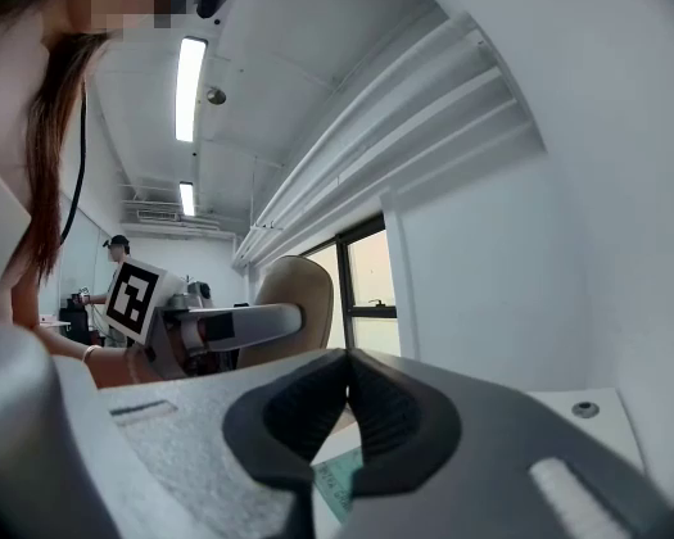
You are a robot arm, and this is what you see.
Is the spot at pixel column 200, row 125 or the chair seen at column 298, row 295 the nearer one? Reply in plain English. The chair seen at column 298, row 295, by the look of it.
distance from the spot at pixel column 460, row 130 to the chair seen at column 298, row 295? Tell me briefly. Around 1365 mm.
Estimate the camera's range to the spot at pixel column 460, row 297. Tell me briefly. Roughly 960 mm.
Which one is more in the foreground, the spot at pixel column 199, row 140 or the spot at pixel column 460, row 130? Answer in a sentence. The spot at pixel column 460, row 130 sits closer.
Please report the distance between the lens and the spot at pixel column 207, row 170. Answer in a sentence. Its depth is about 2963 mm.
